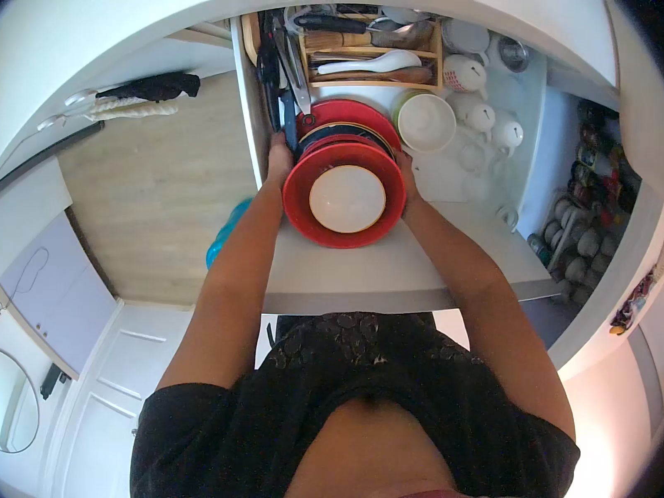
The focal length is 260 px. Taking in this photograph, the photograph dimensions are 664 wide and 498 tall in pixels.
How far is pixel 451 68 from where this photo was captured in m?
0.33

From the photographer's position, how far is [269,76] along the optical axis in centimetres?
34.7

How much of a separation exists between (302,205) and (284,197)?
1.31 inches

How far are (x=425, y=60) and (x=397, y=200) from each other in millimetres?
279

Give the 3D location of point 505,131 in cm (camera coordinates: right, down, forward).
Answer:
(35.6, -23.5, 38.5)

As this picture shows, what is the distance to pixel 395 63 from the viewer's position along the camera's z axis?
1.174 feet

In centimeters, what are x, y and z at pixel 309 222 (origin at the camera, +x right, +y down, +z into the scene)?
(-3.8, -4.4, 42.2)

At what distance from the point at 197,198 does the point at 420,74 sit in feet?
3.60

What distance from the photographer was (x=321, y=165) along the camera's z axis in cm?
37.1

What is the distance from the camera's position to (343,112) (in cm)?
40.8

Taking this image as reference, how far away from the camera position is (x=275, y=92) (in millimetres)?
367

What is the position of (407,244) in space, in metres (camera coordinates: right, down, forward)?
(0.130, -0.008, 0.426)

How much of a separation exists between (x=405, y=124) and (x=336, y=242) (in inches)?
12.33

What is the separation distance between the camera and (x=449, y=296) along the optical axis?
1.124 feet

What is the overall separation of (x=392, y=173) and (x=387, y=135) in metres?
0.12

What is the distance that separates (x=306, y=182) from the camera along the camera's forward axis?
38.3 centimetres

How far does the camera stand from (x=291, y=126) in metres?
0.40
